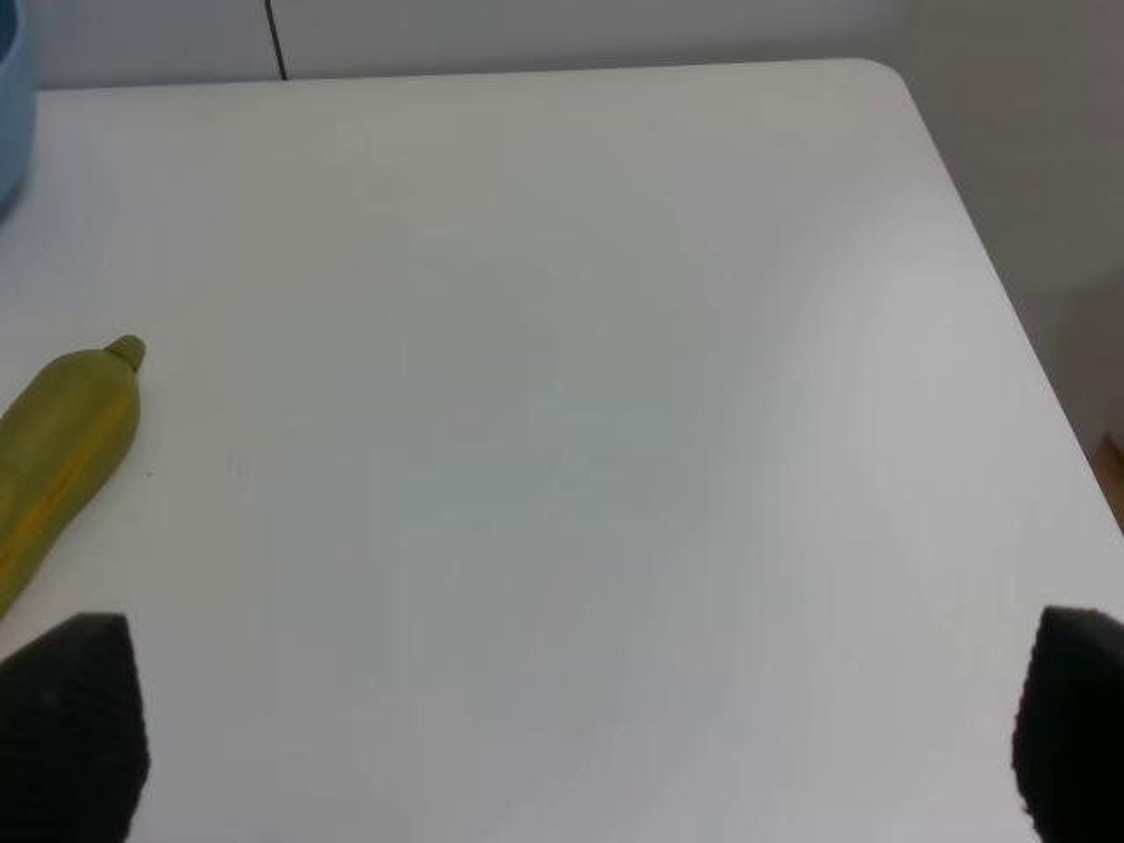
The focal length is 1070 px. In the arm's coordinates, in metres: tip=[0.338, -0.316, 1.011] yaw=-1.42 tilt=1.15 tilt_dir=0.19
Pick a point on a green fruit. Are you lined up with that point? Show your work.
Green fruit: pixel (67, 431)
Where the gripper would land if lowered straight down: below the picture
Error right in the picture ≈ -0.220 m
Error up in the picture ≈ 0.254 m
Picture right, in the arm's axes = (cos(yaw), sin(yaw)) = (cos(-1.42), sin(-1.42)) = (0.150, -0.989)
Picture up, in the arm's axes = (-sin(yaw), cos(yaw)) = (0.989, 0.150)
Move = error right * picture right + error up * picture up = -0.220 * (0.150, -0.989) + 0.254 * (0.989, 0.150) = (0.218, 0.256) m
Target = tip + move = (0.338, -0.316) + (0.218, 0.256) = (0.556, -0.060) m
Distance to move = sqrt(0.218^2 + 0.256^2) = 0.336 m
Lined up (within 0.02 m)? 0.336 >= 0.02, so no
